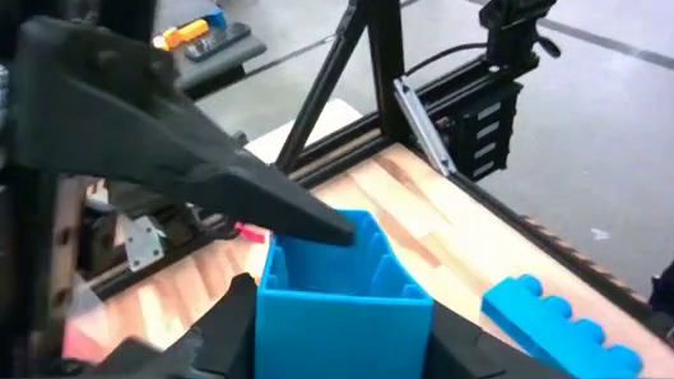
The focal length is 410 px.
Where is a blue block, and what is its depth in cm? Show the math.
Pixel: (343, 304)
Edges: (257, 322), (430, 329)
Size in pixels = sqrt((430 - 257)^2 + (329 - 322)^2) = 173 px
Real size ≈ 3.1 cm
Depth = focal length * real size / size in pixels = 410 * 3.1 / 173 = 7.3 cm
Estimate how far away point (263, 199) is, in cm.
9.4
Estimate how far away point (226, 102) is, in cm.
252.9
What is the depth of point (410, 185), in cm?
58.0
